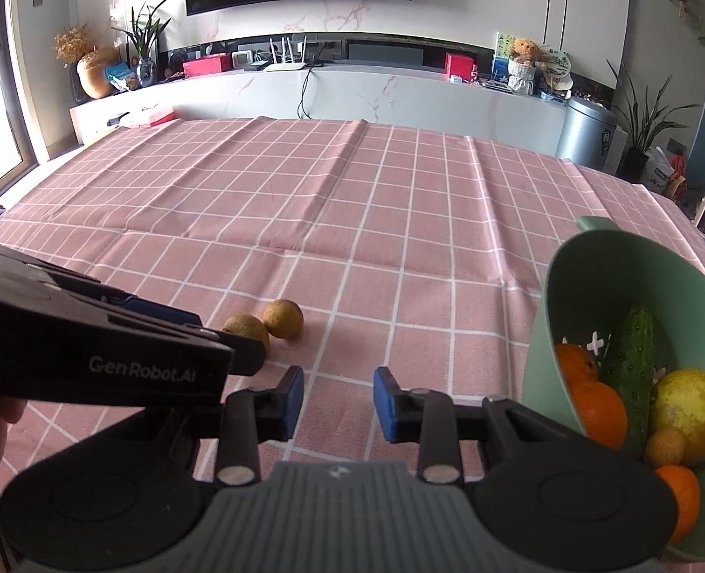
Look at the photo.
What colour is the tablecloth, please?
Pink with white lines.
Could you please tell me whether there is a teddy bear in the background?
Yes, there is.
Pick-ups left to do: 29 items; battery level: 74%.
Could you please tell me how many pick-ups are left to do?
29 items.
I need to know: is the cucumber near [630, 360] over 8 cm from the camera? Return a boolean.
True
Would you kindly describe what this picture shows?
A black gripper reaches over a table with a pink checked cloth, with two small round brown objects on the left, a green container of fruit and a cucumber on the right, and a living room behind.
